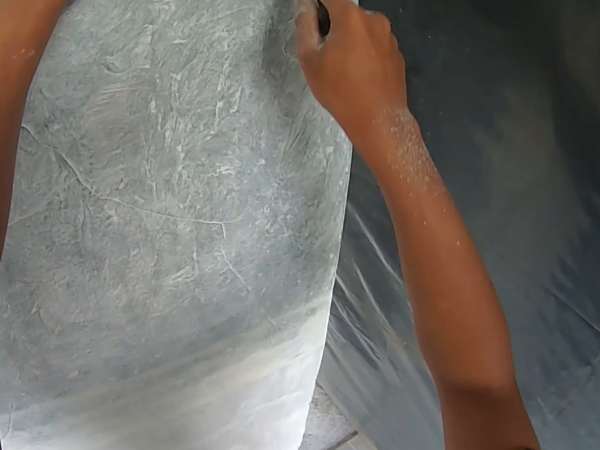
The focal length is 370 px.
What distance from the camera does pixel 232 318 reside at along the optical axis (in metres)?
0.491

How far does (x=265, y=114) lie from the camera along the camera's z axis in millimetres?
363

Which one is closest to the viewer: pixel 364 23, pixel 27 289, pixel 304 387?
pixel 364 23

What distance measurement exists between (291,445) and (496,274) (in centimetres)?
86.9

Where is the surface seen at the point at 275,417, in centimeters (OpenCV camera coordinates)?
(-4.2, 44.8, 77.4)

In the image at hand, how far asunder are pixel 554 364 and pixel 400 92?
0.470 meters

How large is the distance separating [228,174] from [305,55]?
0.163 m

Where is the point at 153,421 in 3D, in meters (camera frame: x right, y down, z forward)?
(-0.234, 0.330, 0.515)

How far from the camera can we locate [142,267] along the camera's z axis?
14.41 inches

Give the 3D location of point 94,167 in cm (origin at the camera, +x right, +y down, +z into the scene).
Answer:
(-17.6, -5.2, 28.1)

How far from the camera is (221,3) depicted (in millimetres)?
277

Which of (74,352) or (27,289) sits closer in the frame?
(27,289)

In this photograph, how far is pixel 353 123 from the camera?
253mm

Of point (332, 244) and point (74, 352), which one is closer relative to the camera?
point (74, 352)

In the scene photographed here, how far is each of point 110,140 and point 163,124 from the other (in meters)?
0.050

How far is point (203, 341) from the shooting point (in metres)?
0.483

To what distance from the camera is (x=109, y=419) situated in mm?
450

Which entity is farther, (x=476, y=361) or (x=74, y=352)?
(x=74, y=352)

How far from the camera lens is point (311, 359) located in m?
0.700

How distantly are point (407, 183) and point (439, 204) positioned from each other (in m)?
0.030

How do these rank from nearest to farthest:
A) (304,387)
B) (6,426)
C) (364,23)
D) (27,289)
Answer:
(364,23)
(27,289)
(6,426)
(304,387)

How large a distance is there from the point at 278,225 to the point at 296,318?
0.205 meters

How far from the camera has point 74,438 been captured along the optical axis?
427mm
